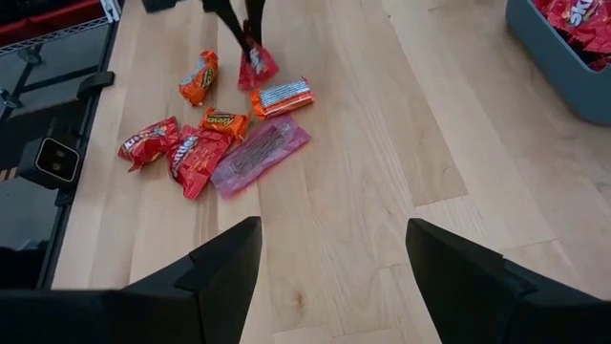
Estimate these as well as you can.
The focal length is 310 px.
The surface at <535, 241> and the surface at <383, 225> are 116 mm apart.
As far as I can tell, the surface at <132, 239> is 318 mm from the camera.
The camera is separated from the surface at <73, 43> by 2146 mm.
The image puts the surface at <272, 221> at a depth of 295 mm.
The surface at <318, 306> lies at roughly 251 mm from the camera.
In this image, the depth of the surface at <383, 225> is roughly 271 mm.
